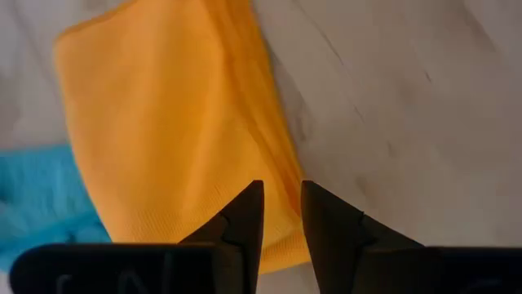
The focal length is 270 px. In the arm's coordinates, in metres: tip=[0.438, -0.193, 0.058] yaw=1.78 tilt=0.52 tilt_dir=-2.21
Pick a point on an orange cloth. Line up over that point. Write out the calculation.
Orange cloth: at (178, 131)
Where the gripper would land: (314, 183)
Gap right in the image ≈ -0.089 m
Gap up in the image ≈ 0.033 m
Image right, in the arm's axes = (cos(yaw), sin(yaw)) = (cos(1.78), sin(1.78)) = (-0.208, 0.978)
Image up, in the arm's axes = (-sin(yaw), cos(yaw)) = (-0.978, -0.208)
Move = gap right · image right + gap up · image up = -0.089 · (-0.208, 0.978) + 0.033 · (-0.978, -0.208) = (-0.014, -0.094) m
Goal = tip + move = (0.438, -0.193) + (-0.014, -0.094) = (0.424, -0.287) m
Length of the move = √((-0.014)² + (-0.094)²) = 0.095 m
Lined up to begin with (within 0.02 m)? 0.095 ≥ 0.02, so no
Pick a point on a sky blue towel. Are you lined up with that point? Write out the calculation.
Sky blue towel: at (47, 212)
Where the gripper would land: (314, 183)
Gap right in the image ≈ -0.224 m
Gap up in the image ≈ -0.031 m
Image right, in the arm's axes = (cos(yaw), sin(yaw)) = (cos(1.78), sin(1.78)) = (-0.208, 0.978)
Image up, in the arm's axes = (-sin(yaw), cos(yaw)) = (-0.978, -0.208)
Move = gap right · image right + gap up · image up = -0.224 · (-0.208, 0.978) + (-0.031) · (-0.978, -0.208) = (0.077, -0.213) m
Goal = tip + move = (0.438, -0.193) + (0.077, -0.213) = (0.515, -0.406) m
Length of the move = √(0.077² + (-0.213)²) = 0.226 m
Lined up (within 0.02 m)? 0.226 ≥ 0.02, so no
